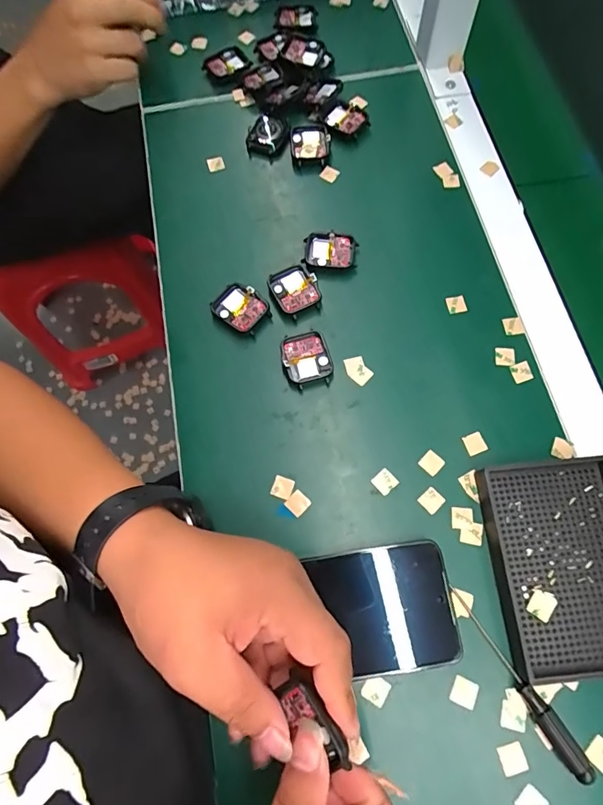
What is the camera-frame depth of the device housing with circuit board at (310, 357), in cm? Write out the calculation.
Opposite edges: (286, 338), (301, 390)
Actual size across the view ≈ 4.5 cm
Size in pixels = √((301 − 286)² + (390 − 338)²) = 54 px
Focal length ≈ 450 px
Depth = focal length × actual size ÷ size in pixels = 450 × 4.5 ÷ 54 = 37.5 cm
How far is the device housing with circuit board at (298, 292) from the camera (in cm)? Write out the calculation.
Opposite edges: (275, 273), (294, 320)
Actual size across the view ≈ 4.4 cm
Size in pixels = √((294 − 275)² + (320 − 273)²) = 51 px
Depth = focal length × actual size ÷ size in pixels = 450 × 4.4 ÷ 51 = 38.8 cm
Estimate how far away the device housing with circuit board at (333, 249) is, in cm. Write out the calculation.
Opposite edges: (304, 251), (356, 251)
Actual size across the view ≈ 4.7 cm
Size in pixels = 356 − 304 = 52 px
Depth = focal length × actual size ÷ size in pixels = 450 × 4.7 ÷ 52 = 40.7 cm
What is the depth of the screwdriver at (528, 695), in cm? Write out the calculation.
Opposite edges: (453, 588), (591, 783)
Actual size across the view ≈ 15.5 cm
Size in pixels = √((591 − 453)² + (783 − 588)²) = 239 px
Depth = focal length × actual size ÷ size in pixels = 450 × 15.5 ÷ 239 = 29.2 cm
